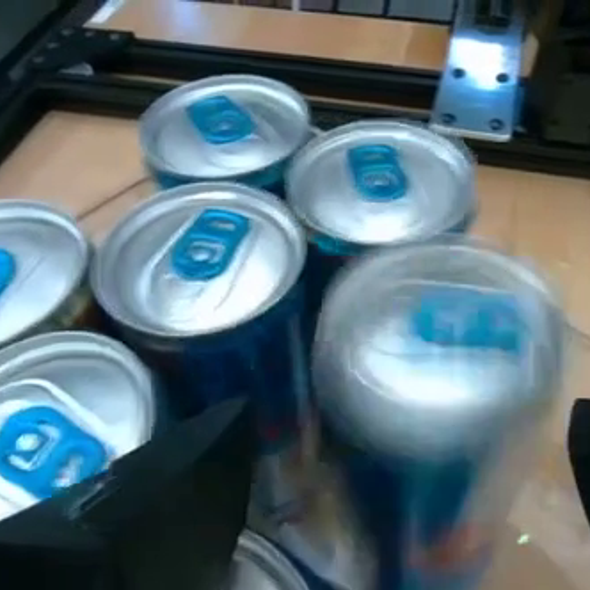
Looking through the back of a transparency of this image, is the blue-tabbed soda can seen at x=381, y=176 on the right or left of the blue soda can seen at x=223, y=130? Answer in JSON.
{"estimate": "left"}
If this photo were rotated 90 degrees counterclockwise, would the blue-tabbed soda can seen at x=381, y=176 end up below or above the blue soda can seen at x=223, y=130? Answer in JSON.
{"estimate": "above"}
